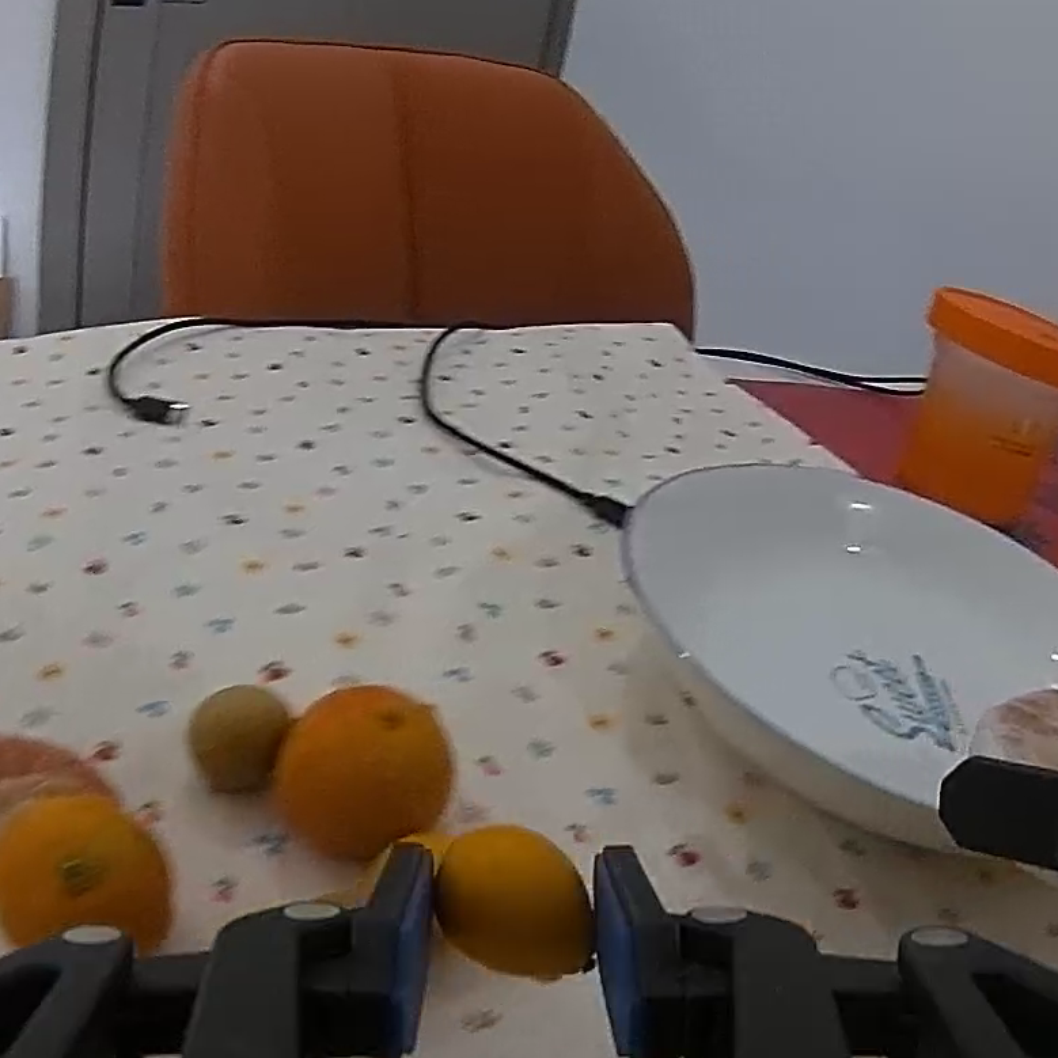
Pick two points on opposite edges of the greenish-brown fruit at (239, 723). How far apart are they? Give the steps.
Real size ≈ 2.9 cm
Opposite edges: (213, 790), (255, 684)
Apparent size = √((255 − 213)² + (790 − 684)²) = 114 px
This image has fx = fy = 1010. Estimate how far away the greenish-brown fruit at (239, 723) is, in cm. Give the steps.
Depth = focal length × real size / apparent size = 1010 × 2.9 / 114 = 25.7 cm
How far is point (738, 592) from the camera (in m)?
0.356
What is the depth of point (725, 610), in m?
0.346
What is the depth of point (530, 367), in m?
0.533
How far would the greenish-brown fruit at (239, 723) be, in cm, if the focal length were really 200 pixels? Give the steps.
Depth = focal length × real size / apparent size = 200 × 2.9 / 114 = 5.1 cm
